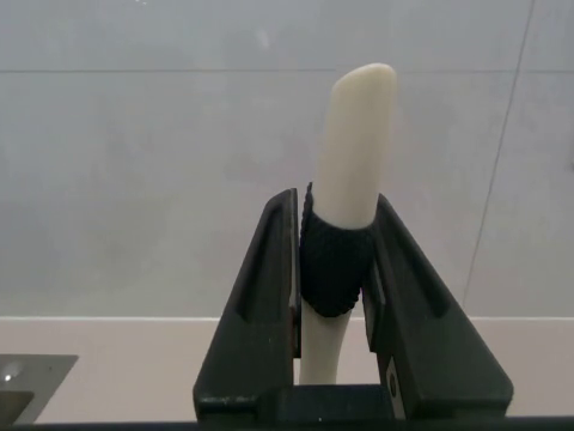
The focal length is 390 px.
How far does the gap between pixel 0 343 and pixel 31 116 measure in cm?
31.5

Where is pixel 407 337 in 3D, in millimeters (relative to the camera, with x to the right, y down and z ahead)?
(21, 21, 67)

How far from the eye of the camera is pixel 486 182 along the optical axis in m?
0.52

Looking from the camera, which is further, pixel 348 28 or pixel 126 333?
pixel 126 333

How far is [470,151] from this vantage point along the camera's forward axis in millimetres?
504

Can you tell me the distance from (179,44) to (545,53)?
42.8cm

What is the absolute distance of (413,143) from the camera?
0.50 meters

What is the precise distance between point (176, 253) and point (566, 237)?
1.898 feet

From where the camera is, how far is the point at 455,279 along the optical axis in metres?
0.59

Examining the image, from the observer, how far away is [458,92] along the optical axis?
1.543ft

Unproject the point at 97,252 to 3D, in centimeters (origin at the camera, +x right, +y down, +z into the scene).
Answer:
(-27.2, 5.3, 56.1)

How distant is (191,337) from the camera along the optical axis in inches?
22.10

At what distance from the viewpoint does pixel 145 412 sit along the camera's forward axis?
17.63 inches

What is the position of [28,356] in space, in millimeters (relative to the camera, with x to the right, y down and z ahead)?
(-344, 187, 516)

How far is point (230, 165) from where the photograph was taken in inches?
20.01

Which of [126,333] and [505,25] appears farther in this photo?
[126,333]

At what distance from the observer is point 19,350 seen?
0.53 meters

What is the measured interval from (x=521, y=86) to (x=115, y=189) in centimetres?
53.3

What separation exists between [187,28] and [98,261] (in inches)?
13.62

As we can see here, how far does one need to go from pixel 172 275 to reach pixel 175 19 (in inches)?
13.53
